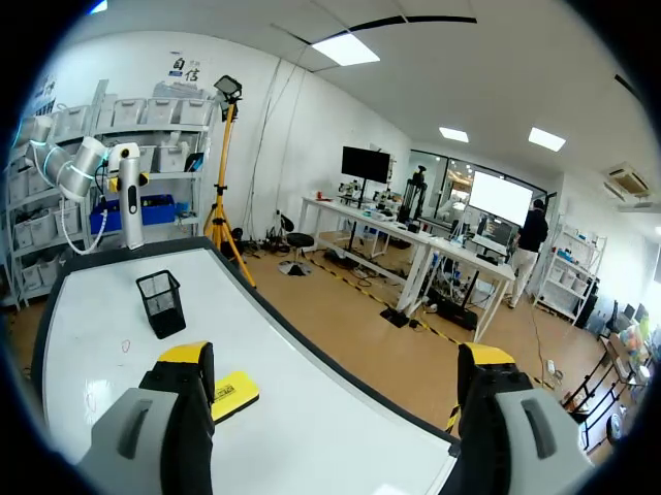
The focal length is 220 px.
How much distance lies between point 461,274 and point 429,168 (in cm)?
345.1

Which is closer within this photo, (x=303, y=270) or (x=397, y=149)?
(x=303, y=270)

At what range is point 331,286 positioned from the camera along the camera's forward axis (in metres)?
2.21

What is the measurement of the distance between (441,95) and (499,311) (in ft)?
10.47

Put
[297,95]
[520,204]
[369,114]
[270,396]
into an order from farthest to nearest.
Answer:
[369,114]
[297,95]
[520,204]
[270,396]

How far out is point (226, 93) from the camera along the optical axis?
1263mm

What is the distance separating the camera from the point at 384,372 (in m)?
1.24

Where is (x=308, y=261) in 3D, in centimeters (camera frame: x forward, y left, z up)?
(266.1, 34.1, -10.9)

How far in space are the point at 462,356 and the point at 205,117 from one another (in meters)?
2.11

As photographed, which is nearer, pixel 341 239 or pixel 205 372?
pixel 205 372

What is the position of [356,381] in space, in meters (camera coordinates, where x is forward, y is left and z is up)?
(0.329, -0.036, -0.223)

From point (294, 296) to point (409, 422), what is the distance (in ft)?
5.66

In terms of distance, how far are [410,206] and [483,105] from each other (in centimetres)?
236.9

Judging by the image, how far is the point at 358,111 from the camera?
3456mm

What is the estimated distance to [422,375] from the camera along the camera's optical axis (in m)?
1.23

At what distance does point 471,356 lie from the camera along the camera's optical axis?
0.241ft

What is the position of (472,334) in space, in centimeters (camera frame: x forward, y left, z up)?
(172.0, -133.7, -80.6)

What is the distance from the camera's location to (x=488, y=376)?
2.22 inches

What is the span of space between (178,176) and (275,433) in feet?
6.30

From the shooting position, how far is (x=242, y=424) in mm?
206

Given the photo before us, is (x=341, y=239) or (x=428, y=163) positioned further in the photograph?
(x=428, y=163)

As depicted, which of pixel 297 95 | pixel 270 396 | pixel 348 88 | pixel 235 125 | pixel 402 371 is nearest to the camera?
pixel 270 396

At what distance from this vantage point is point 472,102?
7.001ft
